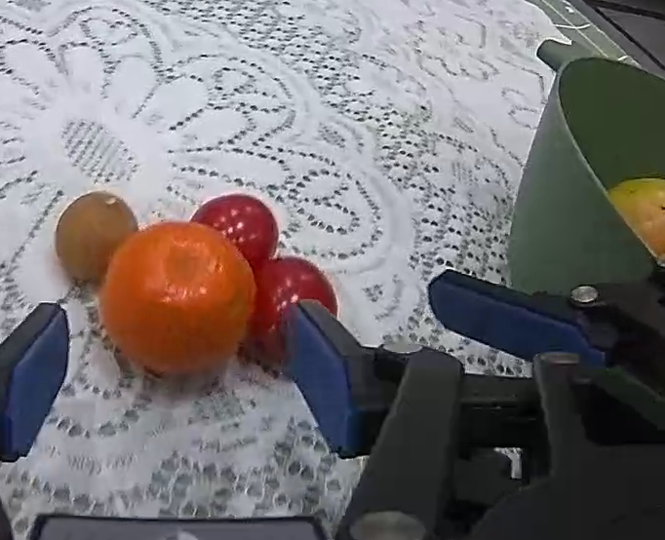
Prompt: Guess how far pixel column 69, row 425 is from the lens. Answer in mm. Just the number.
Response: 185

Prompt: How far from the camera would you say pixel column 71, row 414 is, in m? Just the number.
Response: 0.187

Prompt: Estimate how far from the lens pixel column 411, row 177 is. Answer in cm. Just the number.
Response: 33.1

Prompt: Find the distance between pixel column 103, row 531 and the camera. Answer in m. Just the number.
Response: 0.059

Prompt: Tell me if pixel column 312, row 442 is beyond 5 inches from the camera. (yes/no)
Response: Yes.

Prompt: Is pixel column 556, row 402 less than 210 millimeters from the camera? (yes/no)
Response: Yes.

